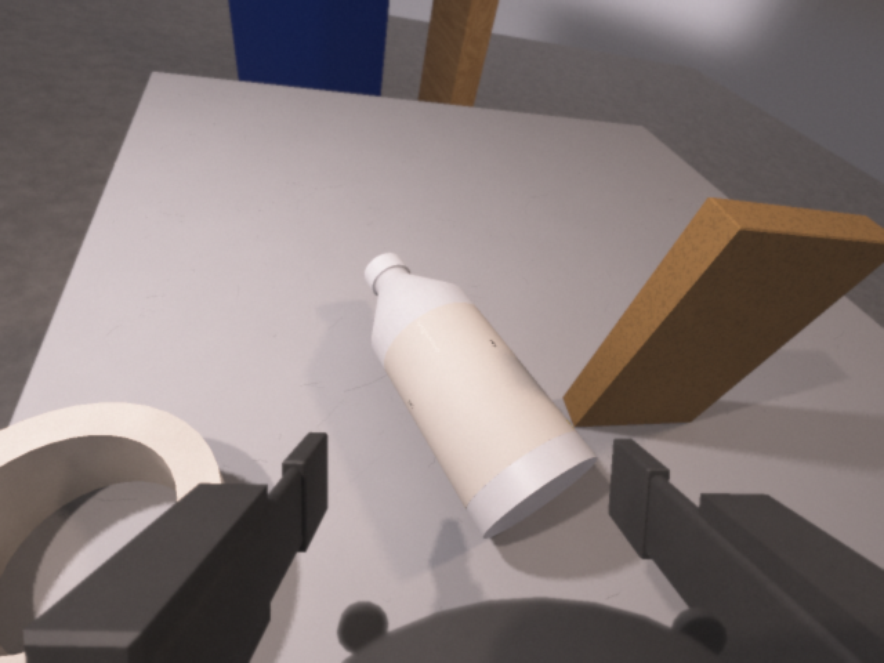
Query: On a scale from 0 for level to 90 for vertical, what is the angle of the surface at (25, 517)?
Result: 90 deg
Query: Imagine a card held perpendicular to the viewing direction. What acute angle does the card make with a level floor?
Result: 44 deg
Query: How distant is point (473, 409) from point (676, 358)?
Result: 0.126 m
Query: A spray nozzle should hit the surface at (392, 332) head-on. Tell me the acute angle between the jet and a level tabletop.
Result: 31 deg
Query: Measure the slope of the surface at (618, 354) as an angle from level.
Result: 90 deg
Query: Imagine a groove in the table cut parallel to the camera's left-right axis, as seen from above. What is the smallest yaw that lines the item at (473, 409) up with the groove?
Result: 59 deg
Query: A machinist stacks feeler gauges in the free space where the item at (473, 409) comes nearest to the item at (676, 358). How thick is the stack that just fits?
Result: 0.039 m
